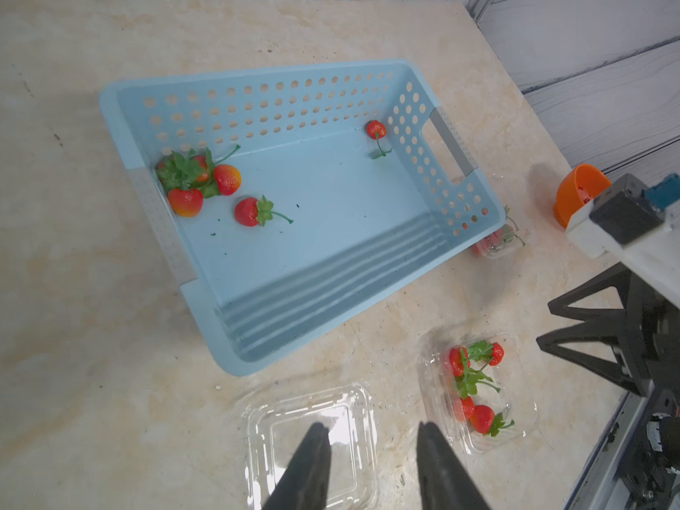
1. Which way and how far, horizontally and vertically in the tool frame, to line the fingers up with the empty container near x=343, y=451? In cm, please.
Left 1.6 cm, then down 15.8 cm
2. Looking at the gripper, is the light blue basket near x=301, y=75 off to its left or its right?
Left
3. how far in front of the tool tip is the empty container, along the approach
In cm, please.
8.9 cm
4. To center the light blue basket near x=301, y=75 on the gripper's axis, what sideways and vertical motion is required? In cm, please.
Left 5.5 cm, then up 11.4 cm
